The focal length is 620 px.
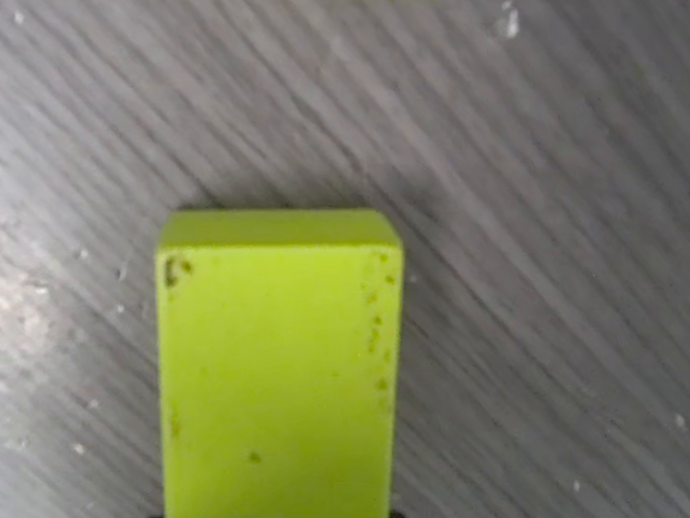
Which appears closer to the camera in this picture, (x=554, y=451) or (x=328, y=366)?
(x=328, y=366)

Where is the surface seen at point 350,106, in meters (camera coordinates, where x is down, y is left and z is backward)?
(-0.019, 0.000, -0.082)

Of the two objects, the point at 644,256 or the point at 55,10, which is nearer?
the point at 55,10

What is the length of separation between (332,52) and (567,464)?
0.239 ft

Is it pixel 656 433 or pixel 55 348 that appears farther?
pixel 656 433

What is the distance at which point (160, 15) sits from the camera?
0.245 feet

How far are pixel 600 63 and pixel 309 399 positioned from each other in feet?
0.189

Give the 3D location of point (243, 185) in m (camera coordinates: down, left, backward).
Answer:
(-0.010, 0.014, -0.084)

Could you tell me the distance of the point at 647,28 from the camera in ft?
0.282

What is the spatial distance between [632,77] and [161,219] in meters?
0.068

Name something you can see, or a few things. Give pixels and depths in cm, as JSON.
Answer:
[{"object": "lime green block", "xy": [277, 447], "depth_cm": 7.8}]

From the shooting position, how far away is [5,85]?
7.4 cm

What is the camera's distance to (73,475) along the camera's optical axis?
0.095 m

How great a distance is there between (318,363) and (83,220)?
37mm

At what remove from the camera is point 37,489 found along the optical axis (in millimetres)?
95

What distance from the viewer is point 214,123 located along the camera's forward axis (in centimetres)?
8.0

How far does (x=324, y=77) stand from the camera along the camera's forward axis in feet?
0.265

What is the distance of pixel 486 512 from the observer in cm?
10.9
